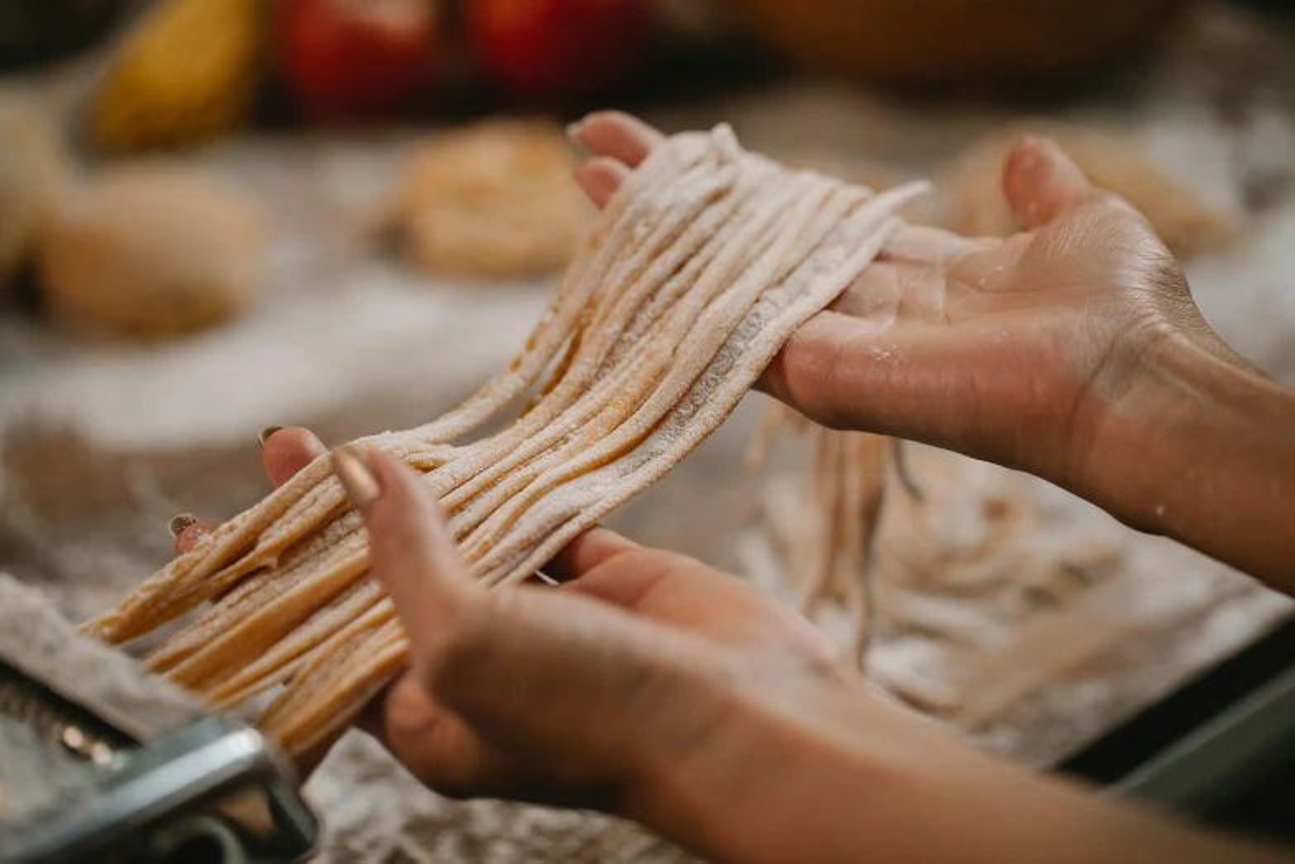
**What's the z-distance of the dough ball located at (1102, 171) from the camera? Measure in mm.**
700mm

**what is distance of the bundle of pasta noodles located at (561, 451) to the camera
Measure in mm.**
434mm

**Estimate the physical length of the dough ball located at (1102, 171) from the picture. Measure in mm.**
112mm

